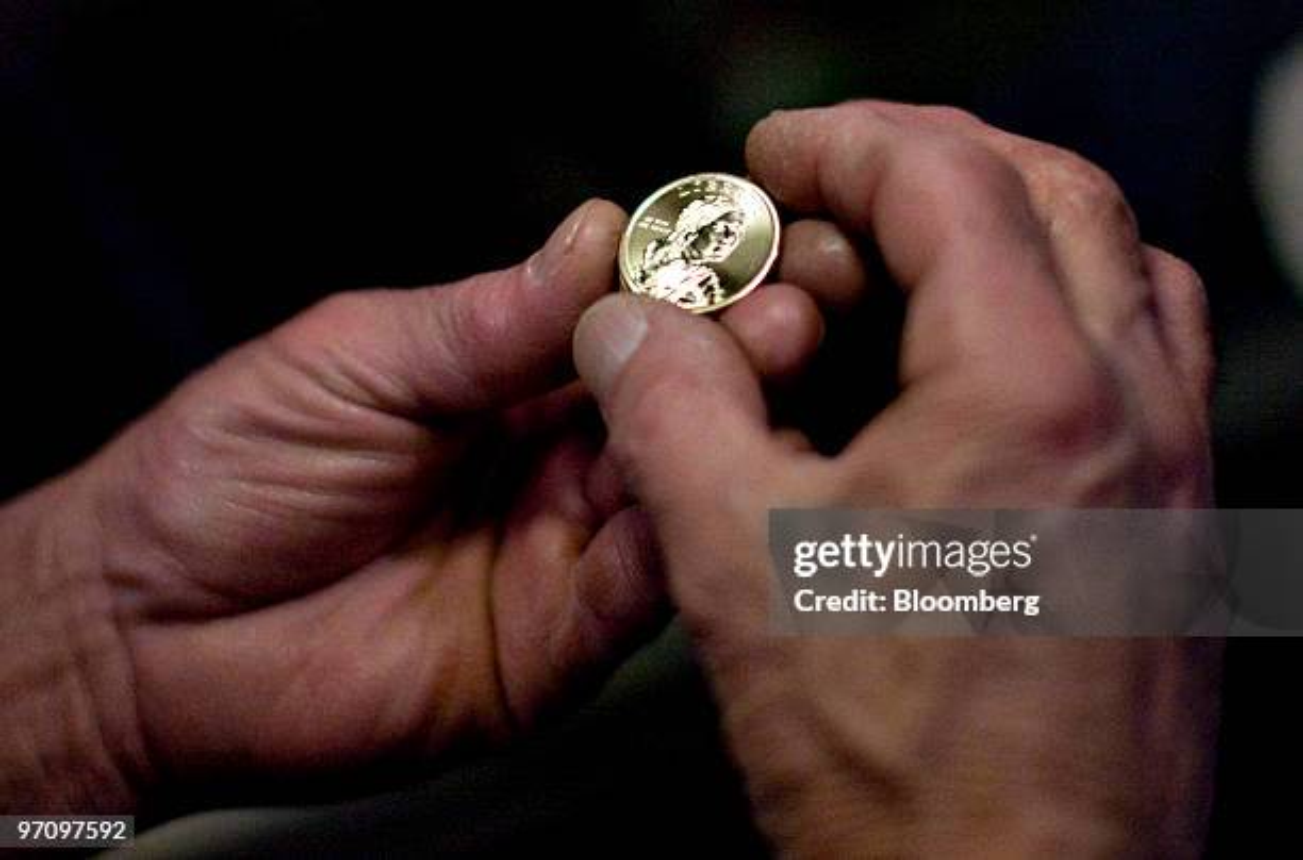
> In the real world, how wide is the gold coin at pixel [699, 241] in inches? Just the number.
1.0
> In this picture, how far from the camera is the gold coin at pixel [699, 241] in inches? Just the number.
11.7
